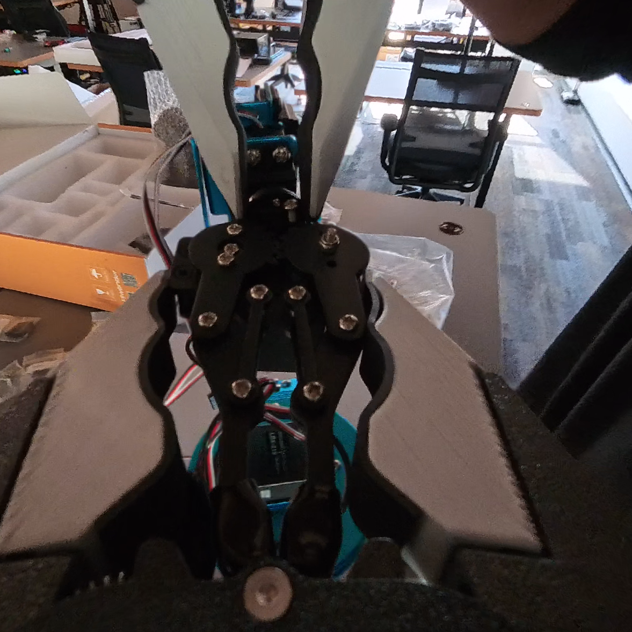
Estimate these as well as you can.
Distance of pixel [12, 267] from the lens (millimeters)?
Depth: 466 millimeters.
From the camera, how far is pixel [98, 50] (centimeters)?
Estimated at 209.2 centimeters.
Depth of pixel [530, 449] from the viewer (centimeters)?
7.9 centimeters from the camera.
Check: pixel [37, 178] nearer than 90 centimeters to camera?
yes
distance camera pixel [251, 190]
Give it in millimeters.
Roughly 149 millimeters.
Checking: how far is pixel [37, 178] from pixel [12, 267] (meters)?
I'd say 0.180 meters.
